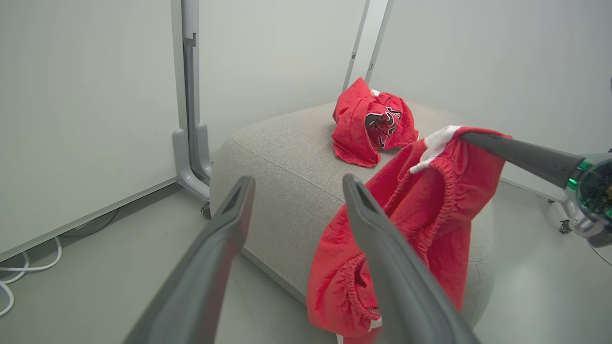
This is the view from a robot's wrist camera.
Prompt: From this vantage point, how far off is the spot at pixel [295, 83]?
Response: The camera is 109.2 cm from the spot at pixel [295, 83].

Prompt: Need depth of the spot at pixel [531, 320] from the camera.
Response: It's roughly 64.1 cm from the lens.

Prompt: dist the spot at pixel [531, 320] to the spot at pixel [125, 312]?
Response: About 106.7 cm, straight-line.

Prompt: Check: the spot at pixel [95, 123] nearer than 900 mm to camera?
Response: yes

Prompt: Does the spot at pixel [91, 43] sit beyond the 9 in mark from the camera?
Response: yes

